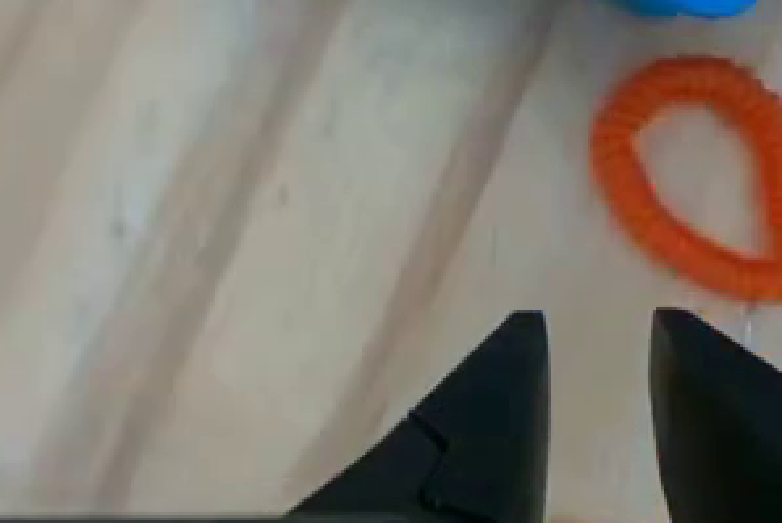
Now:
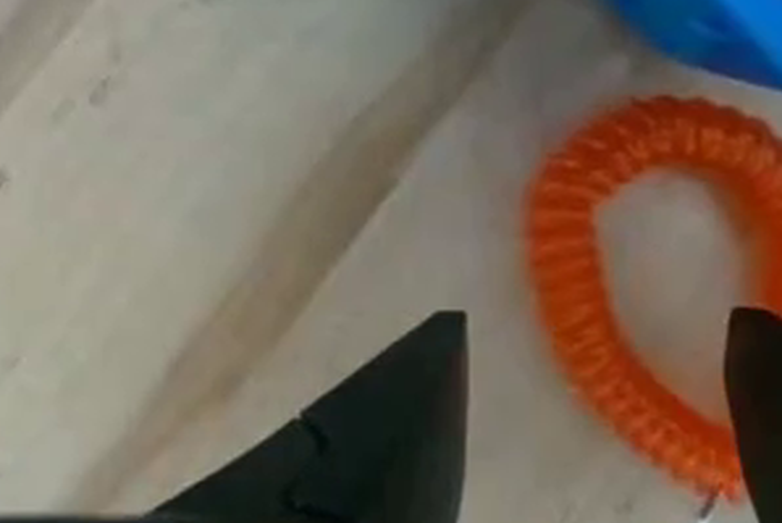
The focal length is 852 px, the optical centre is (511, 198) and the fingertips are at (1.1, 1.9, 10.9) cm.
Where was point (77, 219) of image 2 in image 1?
[329, 205]
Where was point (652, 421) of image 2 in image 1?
[700, 260]
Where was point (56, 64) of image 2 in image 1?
[300, 118]
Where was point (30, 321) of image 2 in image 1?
[315, 272]
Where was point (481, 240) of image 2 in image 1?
[565, 166]
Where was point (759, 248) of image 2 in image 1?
[744, 134]
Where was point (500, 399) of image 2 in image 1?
[596, 261]
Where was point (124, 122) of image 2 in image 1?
[343, 141]
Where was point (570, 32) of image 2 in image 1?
[593, 21]
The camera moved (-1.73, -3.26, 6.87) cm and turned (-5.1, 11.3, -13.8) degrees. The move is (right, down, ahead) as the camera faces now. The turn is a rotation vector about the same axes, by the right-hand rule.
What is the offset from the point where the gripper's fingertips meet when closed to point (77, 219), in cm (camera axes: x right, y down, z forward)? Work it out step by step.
Match in image 1: (329, 205)
Lens distortion: small
Without the rotation = (329, 205) rotated by (5.1, -11.3, 13.8) degrees = (156, 60)
Shift in y = 60 - 219 = -159 px
Pixels from centre = 60 - 198 = -138 px
Depth = (focal length * move down - pixels from centre * move ahead) / shift = (852 * (-3.26) - (-138) * 6.87) / (-159) = (-2777.52 - (-948.06)) / (-159) = -1829.46 / (-159) = 11.5 cm
Right of the camera = (x - centre x) * depth / focal length = (77 - 511) * 11.5 / 852 = -5.9 cm
Down from the camera = (y - centre y) * depth / focal length = (219 - 198) * 11.5 / 852 = 0.3 cm
From the fingertips = (right, down, depth) - fingertips = (-5.9, 0.3, 11.5) - (1.1, 1.9, 10.9) = (-7.0, -1.6, 0.6) cm
Between the fingers? no
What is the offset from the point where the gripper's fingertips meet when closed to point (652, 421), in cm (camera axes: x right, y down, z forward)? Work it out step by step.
Match in image 1: (700, 260)
Lens distortion: small
Without the rotation = (700, 260) rotated by (5.1, -11.3, 13.8) degrees = (519, 206)
Shift in y = 206 - 421 = -215 px
Pixels from centre = 206 - 198 = 8 px
Depth = (focal length * move down - pixels from centre * move ahead) / shift = (852 * (-3.26) - 8 * 6.87) / (-215) = (-2777.52 - 54.96) / (-215) = -2832.48 / (-215) = 13.2 cm
Right of the camera = (x - centre x) * depth / focal length = (652 - 511) * 13.2 / 852 = 2.2 cm
Down from the camera = (y - centre y) * depth / focal length = (421 - 198) * 13.2 / 852 = 3.5 cm
From the fingertips = (right, down, depth) - fingertips = (2.2, 3.5, 13.2) - (1.1, 1.9, 10.9) = (1.1, 1.6, 2.3) cm
Between the fingers? no
